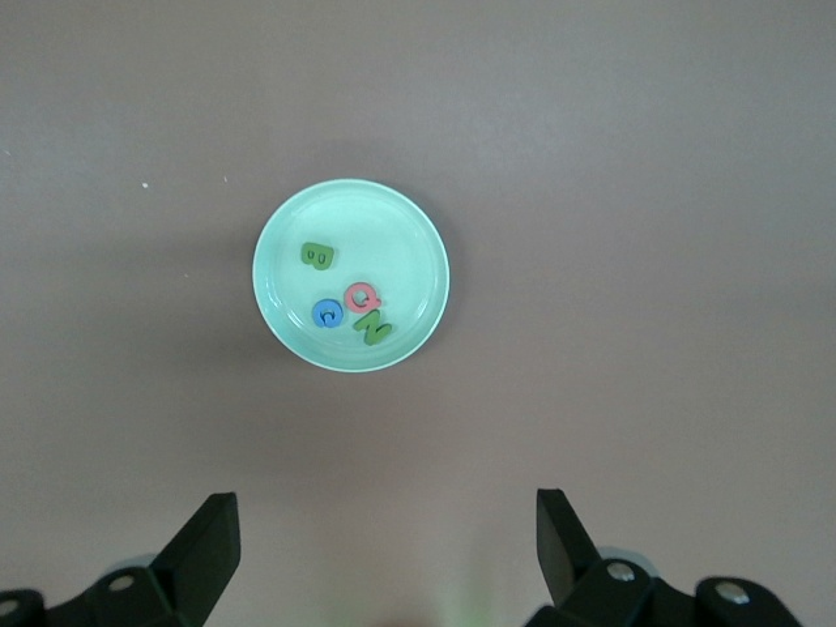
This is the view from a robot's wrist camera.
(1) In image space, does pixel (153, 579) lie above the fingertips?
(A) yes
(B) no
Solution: B
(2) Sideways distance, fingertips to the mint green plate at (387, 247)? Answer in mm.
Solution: left: 20 millimetres
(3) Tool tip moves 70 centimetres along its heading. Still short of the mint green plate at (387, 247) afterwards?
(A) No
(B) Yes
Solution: A
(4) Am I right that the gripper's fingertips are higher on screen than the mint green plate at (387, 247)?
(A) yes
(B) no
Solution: B
